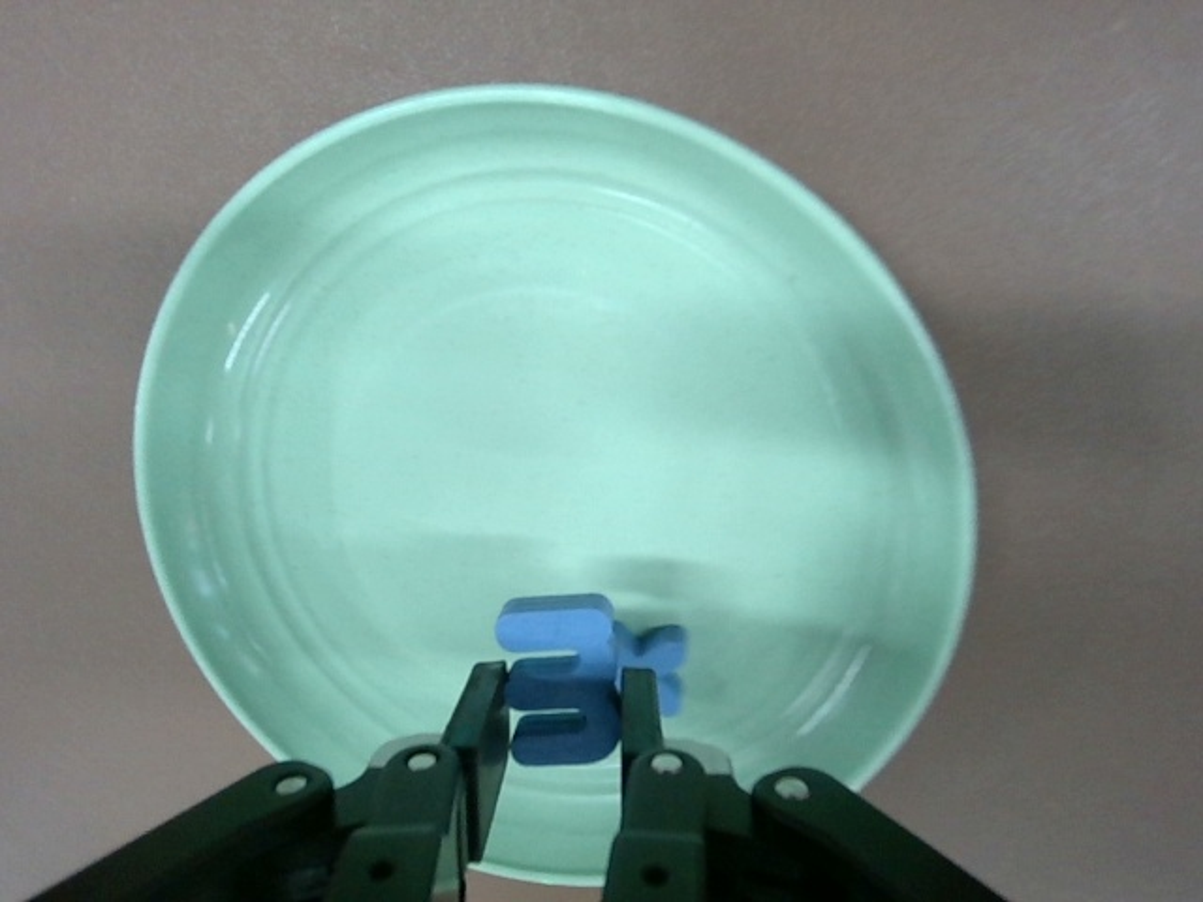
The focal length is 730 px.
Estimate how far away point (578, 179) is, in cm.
16.2
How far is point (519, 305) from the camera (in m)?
0.177
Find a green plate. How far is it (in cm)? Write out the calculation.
Position in the image: (519, 339)
Edges: (136, 428), (964, 440)
Span in the image = sqrt((964 - 136)^2 + (440 - 428)^2) = 828 px
Actual span: about 19.0 cm
Distance = focal length * actual span / span in the image = 730 * 19.0 / 828 = 16.8 cm
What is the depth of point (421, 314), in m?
0.181
